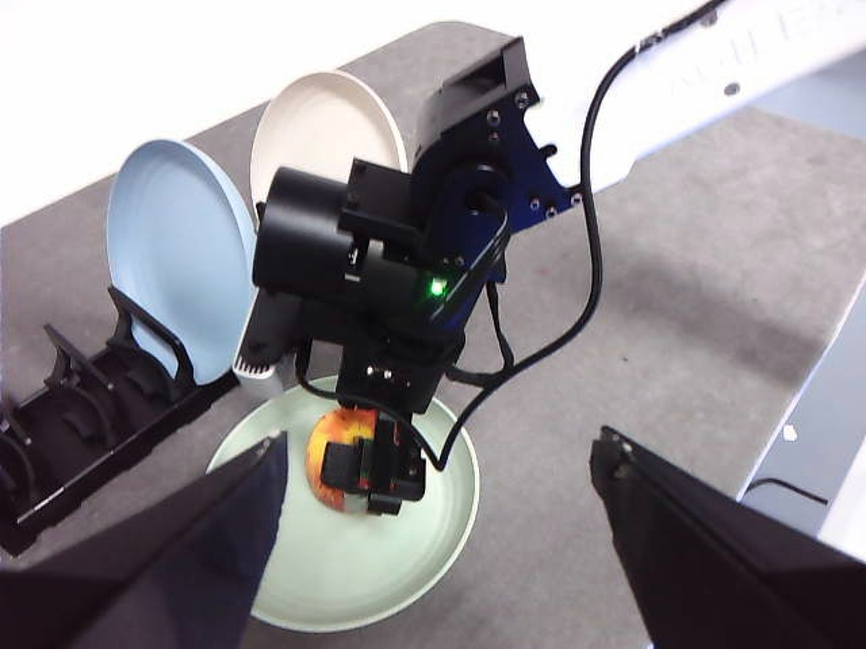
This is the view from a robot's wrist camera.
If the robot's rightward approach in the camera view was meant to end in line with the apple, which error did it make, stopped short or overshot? overshot
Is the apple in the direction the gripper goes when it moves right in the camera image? no
